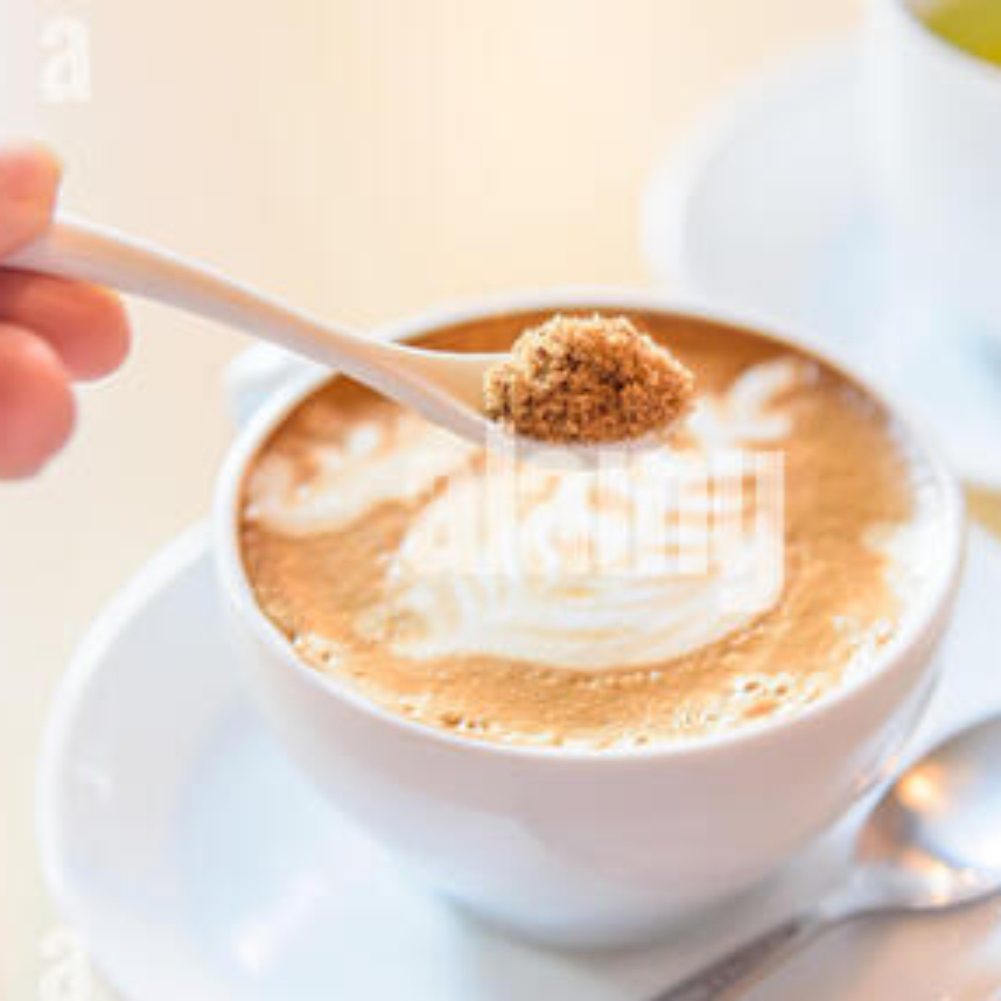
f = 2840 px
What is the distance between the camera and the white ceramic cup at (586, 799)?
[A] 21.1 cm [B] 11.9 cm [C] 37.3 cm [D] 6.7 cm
C
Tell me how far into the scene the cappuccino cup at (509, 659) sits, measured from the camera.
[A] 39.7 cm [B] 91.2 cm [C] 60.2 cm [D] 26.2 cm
A
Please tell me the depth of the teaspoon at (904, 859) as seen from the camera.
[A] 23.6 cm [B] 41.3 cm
B
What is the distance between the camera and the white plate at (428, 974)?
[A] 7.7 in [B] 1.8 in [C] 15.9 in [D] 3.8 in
C
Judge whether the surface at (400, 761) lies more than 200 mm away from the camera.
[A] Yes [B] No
A
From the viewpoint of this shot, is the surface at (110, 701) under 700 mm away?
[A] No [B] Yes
B
